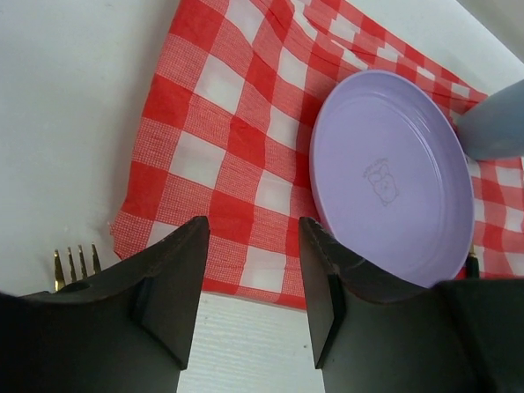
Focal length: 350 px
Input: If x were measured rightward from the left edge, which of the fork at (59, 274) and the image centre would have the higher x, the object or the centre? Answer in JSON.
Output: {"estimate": "the centre"}
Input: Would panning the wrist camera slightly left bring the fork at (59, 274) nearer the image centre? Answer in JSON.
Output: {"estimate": "yes"}
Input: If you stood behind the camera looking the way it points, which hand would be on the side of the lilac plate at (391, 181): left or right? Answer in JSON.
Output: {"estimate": "right"}
